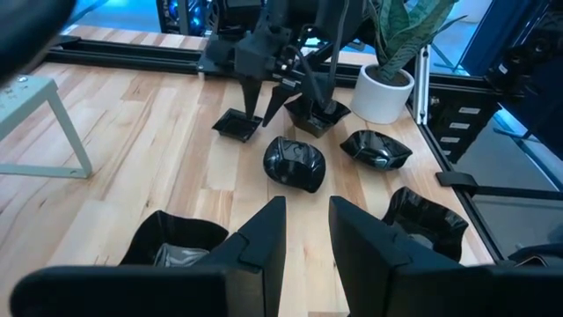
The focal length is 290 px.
Estimate the distance from the camera to the surface at (x=511, y=230). Give it in centimeters. Answer in JSON. Answer: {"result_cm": 147.1}
If I'm looking through this camera, how far away is the surface at (x=521, y=151) (centimeters)? Answer in JSON. Answer: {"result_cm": 201.3}
Of the two, the surface at (x=446, y=283) and the surface at (x=493, y=195), which one is farther back? Answer in JSON. Answer: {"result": "surface at (x=493, y=195)"}
For this image, determine the depth of the surface at (x=291, y=71). Give it in centimeters. Answer in JSON. Answer: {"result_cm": 37.0}
Estimate depth: the surface at (x=457, y=96). Give it in centimeters. Answer in JSON. Answer: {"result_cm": 62.2}
is the camera less than 13 cm away from the surface at (x=319, y=275)
Answer in JSON. Answer: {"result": false}
What's the spatial distance between the surface at (x=493, y=195) and the surface at (x=521, y=151) (centimeters)? Answer in JSON. Answer: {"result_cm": 64.9}
